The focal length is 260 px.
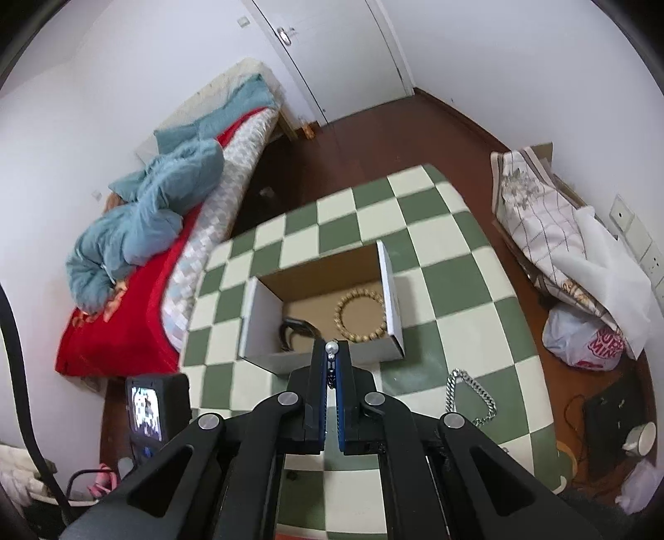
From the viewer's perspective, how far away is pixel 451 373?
9.56 inches

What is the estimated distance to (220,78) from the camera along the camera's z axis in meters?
1.516

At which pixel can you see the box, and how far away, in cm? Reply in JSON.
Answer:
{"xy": [392, 299], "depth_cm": 26.5}

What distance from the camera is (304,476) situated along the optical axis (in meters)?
0.238

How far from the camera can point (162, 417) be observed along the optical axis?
0.469 ft

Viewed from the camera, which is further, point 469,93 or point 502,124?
point 469,93

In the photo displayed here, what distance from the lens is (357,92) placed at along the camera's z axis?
1803mm

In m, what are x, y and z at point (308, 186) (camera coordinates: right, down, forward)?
(-0.134, -0.586, 1.491)

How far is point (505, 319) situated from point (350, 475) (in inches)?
9.83

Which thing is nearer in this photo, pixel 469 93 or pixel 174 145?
pixel 469 93

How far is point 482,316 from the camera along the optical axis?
10.28 inches

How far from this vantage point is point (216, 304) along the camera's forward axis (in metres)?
0.480

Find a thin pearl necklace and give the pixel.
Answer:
(331, 347)

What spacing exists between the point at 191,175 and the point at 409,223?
63.6 cm

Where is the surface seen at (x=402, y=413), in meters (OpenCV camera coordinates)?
(0.022, 0.039, 0.068)

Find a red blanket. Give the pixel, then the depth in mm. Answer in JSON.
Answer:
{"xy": [125, 332], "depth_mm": 550}

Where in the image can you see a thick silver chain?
[469, 395]

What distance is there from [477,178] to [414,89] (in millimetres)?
1494

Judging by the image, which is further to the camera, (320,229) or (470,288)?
(320,229)

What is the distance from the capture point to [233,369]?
1.220ft

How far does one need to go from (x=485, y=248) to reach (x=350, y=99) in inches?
87.40
